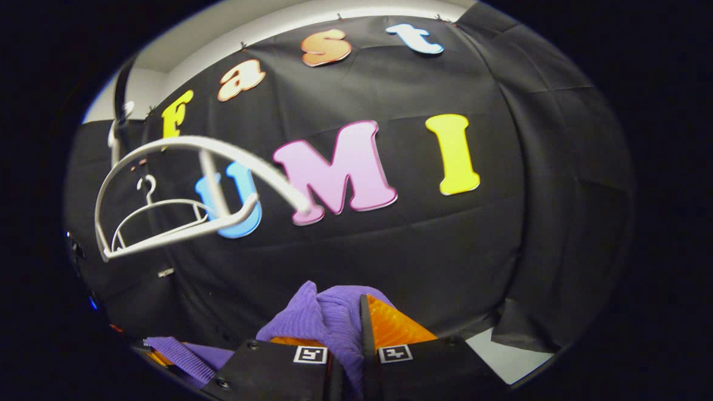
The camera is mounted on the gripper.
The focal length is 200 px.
Question: Please verify whether the lens is less than 1.4 meters from the spot at <255, 107>. Yes or no?
Answer: yes

Question: How far away from the viewer does the spot at <361, 145> sit? Use m.
Answer: ~0.561 meters

Question: Kindly provide the distance between the spot at <329, 195> and the spot at <433, 185>. Use m.
Answer: ~0.331 meters

Question: farther from camera: the spot at <436, 327> than the spot at <329, 195>? Yes or no?
Answer: yes

